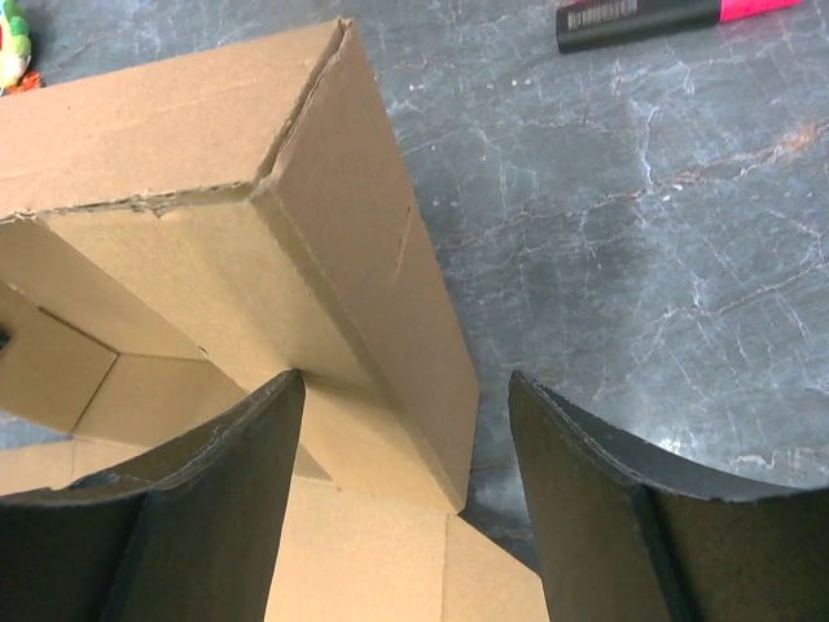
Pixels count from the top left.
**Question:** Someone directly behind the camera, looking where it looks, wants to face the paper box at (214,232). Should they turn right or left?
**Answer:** left

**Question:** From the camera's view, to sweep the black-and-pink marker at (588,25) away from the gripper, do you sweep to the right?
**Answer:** yes

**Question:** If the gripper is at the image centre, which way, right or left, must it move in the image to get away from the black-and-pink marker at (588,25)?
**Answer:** left

